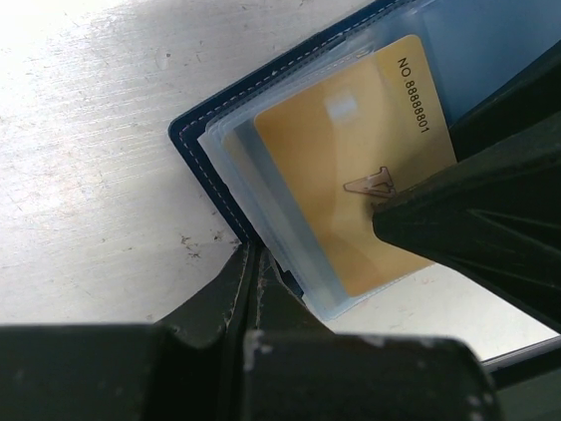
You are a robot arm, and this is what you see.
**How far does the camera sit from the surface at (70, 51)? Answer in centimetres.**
10.9

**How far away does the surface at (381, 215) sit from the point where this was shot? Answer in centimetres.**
12.4

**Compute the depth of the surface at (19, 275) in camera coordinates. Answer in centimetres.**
13.2

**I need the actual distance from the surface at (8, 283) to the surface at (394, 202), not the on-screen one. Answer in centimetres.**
13.3

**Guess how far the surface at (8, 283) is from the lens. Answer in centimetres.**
13.3

